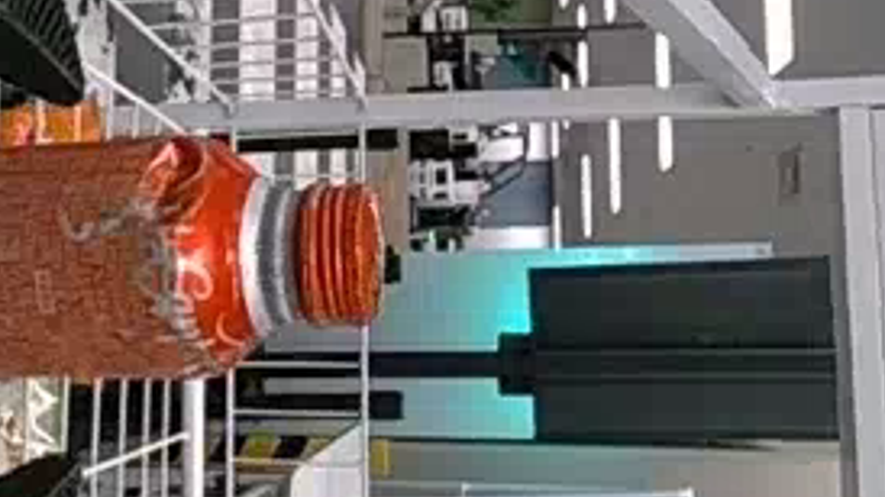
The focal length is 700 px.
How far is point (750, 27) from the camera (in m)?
3.987
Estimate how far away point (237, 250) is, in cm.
17.0
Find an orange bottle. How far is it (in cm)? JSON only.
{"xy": [85, 259], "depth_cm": 16.4}
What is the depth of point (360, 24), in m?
6.056
